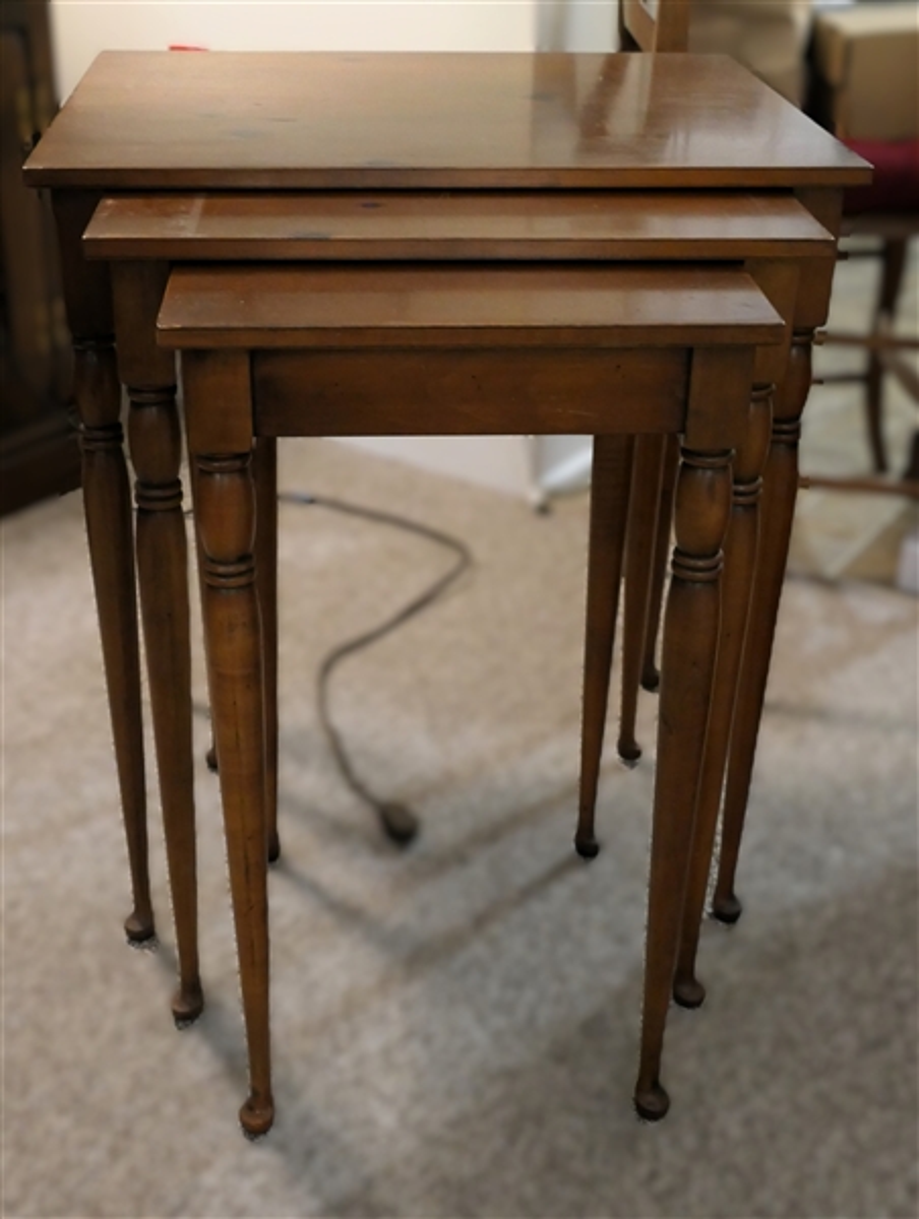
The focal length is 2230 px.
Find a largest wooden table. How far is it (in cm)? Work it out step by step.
Position in the image: (375, 151)
Endpoints: (90, 525), (724, 61)
Span in the image = sqrt((724 - 90)^2 + (525 - 61)^2) = 786 px
Actual span: about 53.3 cm
Distance = focal length * actual span / span in the image = 2230 * 53.3 / 786 = 151.2 cm
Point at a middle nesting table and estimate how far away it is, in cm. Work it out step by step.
Position in the image: (419, 242)
Endpoints: (135, 405), (826, 250)
Span in the image = sqrt((826 - 135)^2 + (405 - 250)^2) = 708 px
Actual span: about 43.8 cm
Distance = focal length * actual span / span in the image = 2230 * 43.8 / 708 = 138.0 cm
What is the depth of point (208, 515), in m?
1.34
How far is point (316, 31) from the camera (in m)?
2.14
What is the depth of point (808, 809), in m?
1.95
